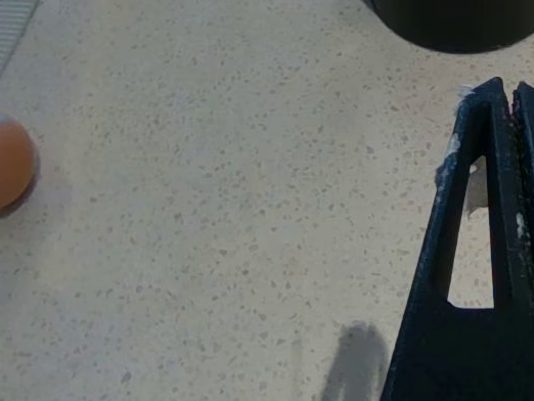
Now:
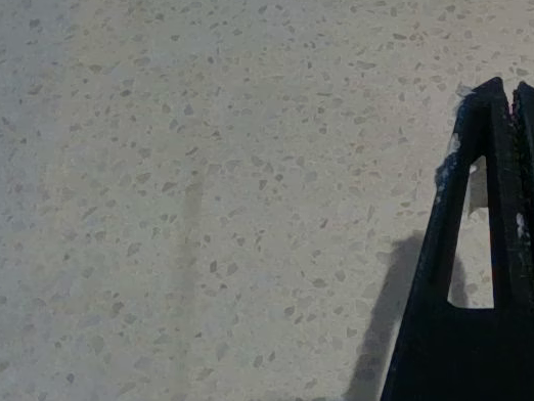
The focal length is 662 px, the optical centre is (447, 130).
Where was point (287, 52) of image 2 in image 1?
[350, 242]
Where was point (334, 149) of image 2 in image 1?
[383, 316]
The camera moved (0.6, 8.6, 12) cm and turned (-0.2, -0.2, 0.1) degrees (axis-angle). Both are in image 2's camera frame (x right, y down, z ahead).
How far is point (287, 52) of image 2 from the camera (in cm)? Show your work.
Same point in image 1: (350, 242)
Lens distortion: small
With the camera's turn undone = (350, 242) rotated by (0.2, 0.2, -0.1) degrees = (353, 240)
Disparity in y = 240 - 52 = 188 px
Pixels from centre = 240 - 130 = 110 px
Depth = (focal length * move down - pixels from centre * move ahead) / disparity = (662 * 8.6 - 110 * 12) / 188 = (5693.2 - 1320) / 188 = 4373.2 / 188 = 23.3 cm
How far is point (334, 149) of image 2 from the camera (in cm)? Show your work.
Same point in image 1: (383, 316)
Lens distortion: small
With the camera's turn undone = (383, 316) rotated by (0.2, 0.2, -0.1) degrees = (386, 314)
Disparity in y = 314 - 149 = 165 px
Pixels from centre = 314 - 130 = 184 px
Depth = (focal length * move down - pixels from centre * move ahead) / disparity = (662 * 8.6 - 184 * 12) / 165 = (5693.2 - 2208) / 165 = 3485.2 / 165 = 21.1 cm
